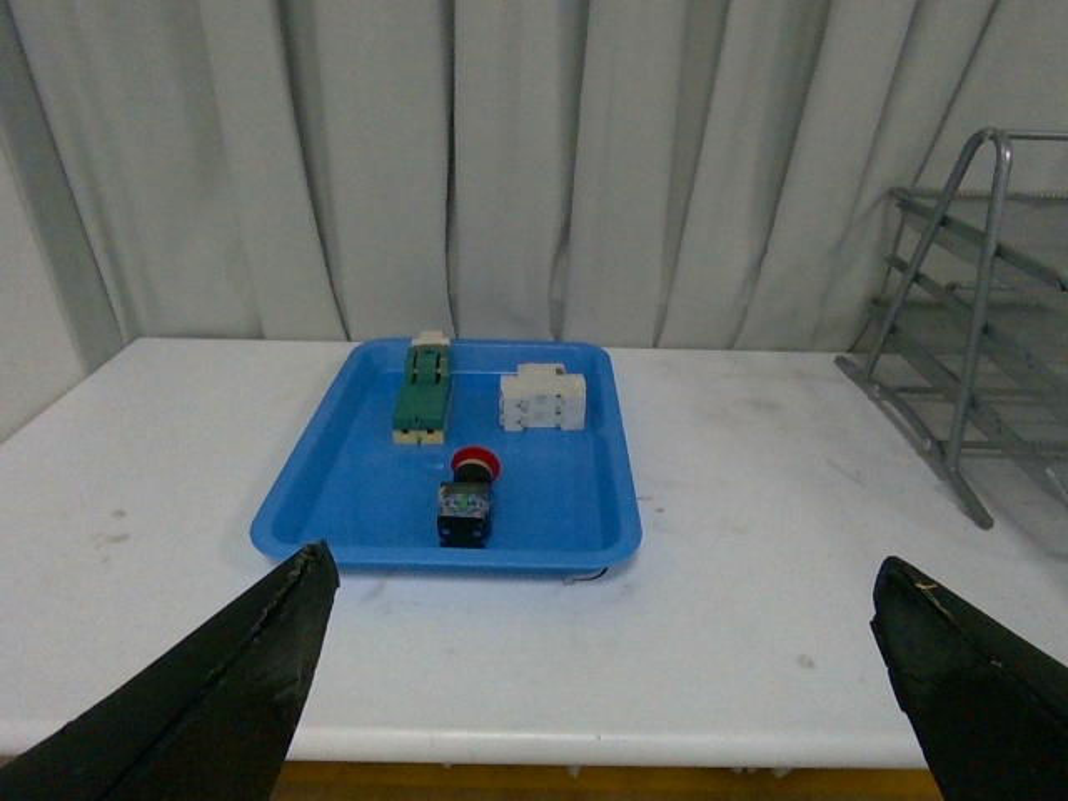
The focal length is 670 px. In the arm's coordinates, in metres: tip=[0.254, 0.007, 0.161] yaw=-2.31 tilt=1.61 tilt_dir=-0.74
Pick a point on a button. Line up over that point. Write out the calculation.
Button: pixel (471, 494)
Spot straight below the gripper: below the picture
Offset right in the picture ~ -0.048 m
Offset up in the picture ~ 0.319 m
Picture right, in the arm's axes = (cos(yaw), sin(yaw)) = (cos(-2.31), sin(-2.31)) = (-0.674, -0.739)
Picture up, in the arm's axes = (-sin(yaw), cos(yaw)) = (0.739, -0.674)
Move = offset right * picture right + offset up * picture up = -0.048 * (-0.674, -0.739) + 0.319 * (0.739, -0.674) = (0.268, -0.180) m
Target = tip + move = (0.254, 0.007) + (0.268, -0.180) = (0.522, -0.173) m
Length of the move = sqrt(0.268**2 + (-0.180)**2) = 0.323 m
Lined up before the move (within 0.02 m)? 0.323 >= 0.02, so no
